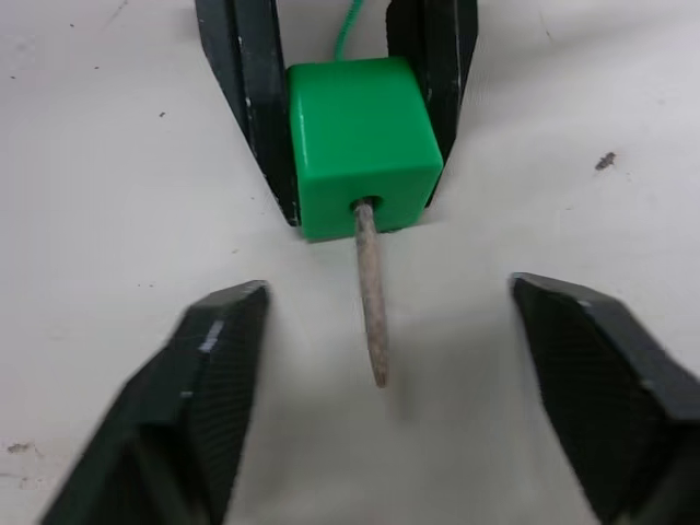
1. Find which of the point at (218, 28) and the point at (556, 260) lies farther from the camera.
The point at (556, 260).
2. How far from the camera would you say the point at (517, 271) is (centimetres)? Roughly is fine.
About 11 centimetres.
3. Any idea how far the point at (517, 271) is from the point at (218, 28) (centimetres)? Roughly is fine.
About 9 centimetres.
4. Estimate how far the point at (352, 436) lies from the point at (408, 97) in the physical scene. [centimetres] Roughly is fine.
About 7 centimetres.
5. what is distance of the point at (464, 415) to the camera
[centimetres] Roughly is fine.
About 9 centimetres.
